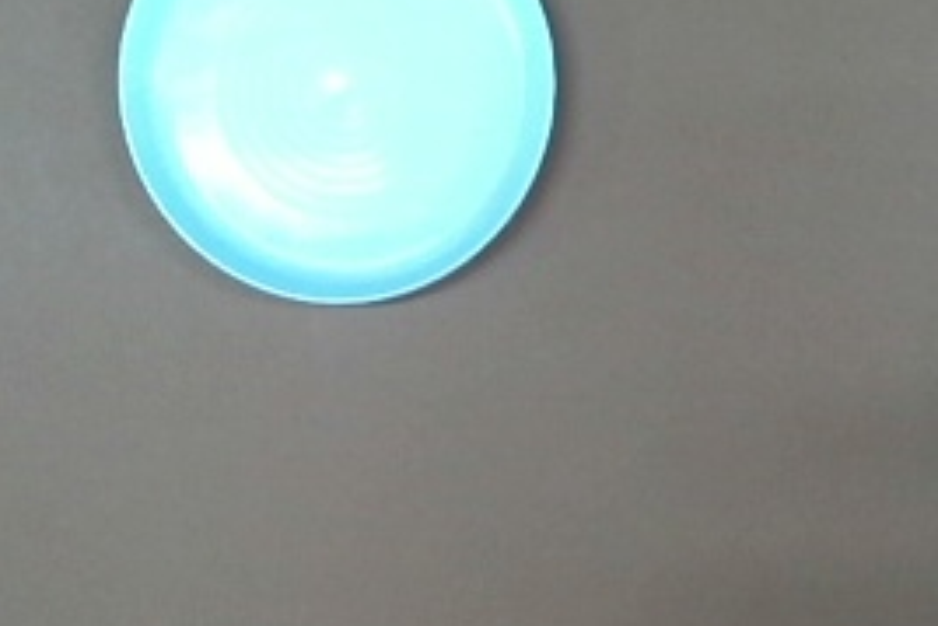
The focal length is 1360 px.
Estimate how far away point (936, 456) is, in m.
0.608
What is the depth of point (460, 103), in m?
0.588
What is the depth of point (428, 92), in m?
0.588
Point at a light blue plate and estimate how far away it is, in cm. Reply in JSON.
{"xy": [337, 40], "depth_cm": 58.6}
